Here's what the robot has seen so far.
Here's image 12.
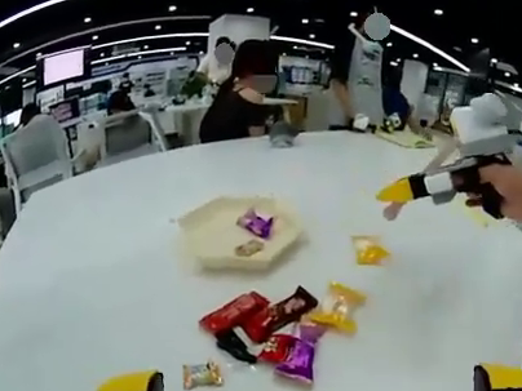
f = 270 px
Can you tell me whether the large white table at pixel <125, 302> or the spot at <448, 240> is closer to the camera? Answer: the large white table at pixel <125, 302>
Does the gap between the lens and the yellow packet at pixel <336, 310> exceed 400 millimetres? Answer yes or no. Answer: no
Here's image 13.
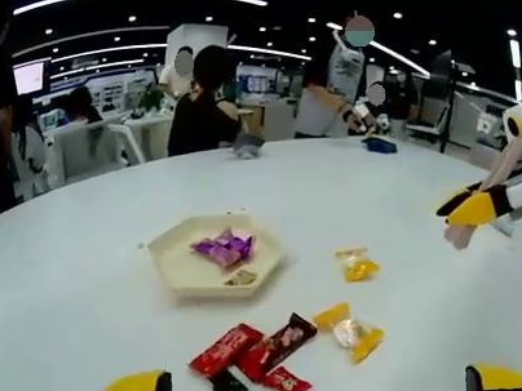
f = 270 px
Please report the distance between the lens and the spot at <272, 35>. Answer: 5321 millimetres
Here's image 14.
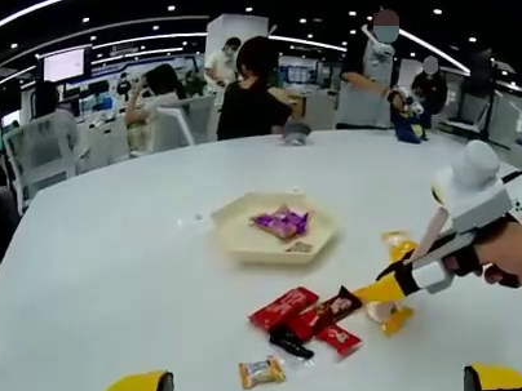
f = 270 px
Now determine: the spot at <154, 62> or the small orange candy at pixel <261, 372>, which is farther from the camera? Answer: the spot at <154, 62>
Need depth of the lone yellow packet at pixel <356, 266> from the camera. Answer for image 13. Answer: 374 millimetres
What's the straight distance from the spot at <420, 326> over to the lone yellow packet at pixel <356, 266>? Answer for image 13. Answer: 132 millimetres
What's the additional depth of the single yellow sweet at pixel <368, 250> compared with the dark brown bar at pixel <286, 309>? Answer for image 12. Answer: 96 millimetres
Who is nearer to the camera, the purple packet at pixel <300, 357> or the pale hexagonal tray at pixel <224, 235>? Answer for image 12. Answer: the purple packet
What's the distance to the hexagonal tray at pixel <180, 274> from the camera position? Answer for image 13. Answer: 375 millimetres
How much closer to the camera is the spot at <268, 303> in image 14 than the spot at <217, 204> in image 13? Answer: 303 millimetres
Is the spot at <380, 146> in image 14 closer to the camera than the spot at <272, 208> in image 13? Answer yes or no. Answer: no
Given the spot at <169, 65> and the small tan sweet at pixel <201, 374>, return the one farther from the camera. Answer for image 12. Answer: the spot at <169, 65>
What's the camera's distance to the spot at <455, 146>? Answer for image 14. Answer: 1392 millimetres
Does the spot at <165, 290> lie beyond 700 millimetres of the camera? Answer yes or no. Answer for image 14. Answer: no
